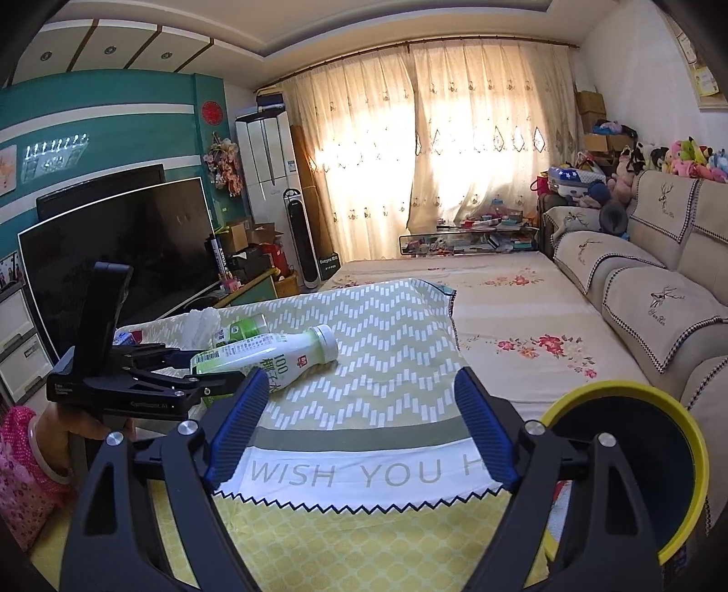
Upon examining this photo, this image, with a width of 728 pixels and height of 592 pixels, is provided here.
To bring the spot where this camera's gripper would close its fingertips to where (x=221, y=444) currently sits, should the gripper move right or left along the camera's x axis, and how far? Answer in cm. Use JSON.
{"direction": "left", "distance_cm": 4.6}

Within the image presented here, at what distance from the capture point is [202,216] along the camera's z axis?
5.947ft

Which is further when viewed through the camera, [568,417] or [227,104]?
[227,104]

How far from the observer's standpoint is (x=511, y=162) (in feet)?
7.047

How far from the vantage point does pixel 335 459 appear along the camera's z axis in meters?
0.184

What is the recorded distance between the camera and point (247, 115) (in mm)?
2053

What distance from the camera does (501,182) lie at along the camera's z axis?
227.5 cm

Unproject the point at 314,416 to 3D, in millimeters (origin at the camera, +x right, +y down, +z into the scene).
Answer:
(-41, 103, 229)

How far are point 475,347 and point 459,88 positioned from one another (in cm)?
238.2

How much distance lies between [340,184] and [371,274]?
111.6 cm

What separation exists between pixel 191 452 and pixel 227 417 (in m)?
0.021

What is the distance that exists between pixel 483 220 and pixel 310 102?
2.137 m

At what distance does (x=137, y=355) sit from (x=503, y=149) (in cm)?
287.0

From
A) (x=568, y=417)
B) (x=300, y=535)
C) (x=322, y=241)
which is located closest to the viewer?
(x=300, y=535)

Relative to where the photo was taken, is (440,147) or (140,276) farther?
(440,147)

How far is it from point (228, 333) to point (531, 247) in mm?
2441

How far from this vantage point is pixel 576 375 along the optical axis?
774 millimetres

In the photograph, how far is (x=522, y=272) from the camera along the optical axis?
1716mm

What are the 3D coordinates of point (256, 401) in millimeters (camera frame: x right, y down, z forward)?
(-44, 43, 106)

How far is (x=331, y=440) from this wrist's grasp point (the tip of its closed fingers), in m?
0.107

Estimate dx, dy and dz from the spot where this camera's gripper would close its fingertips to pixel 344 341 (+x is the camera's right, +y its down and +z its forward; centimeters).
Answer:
(-2.1, 1.4, 20.2)

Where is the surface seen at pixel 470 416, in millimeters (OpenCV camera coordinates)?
(44, 47, 100)

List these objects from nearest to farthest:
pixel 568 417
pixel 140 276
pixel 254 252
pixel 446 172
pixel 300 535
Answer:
pixel 300 535
pixel 568 417
pixel 140 276
pixel 254 252
pixel 446 172

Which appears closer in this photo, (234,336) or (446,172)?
(234,336)

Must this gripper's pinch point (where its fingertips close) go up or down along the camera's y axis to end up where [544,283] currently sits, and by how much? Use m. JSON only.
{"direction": "up", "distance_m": 0.135}

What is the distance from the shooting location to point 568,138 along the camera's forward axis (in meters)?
1.792

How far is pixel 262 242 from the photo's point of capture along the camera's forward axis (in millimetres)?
2259
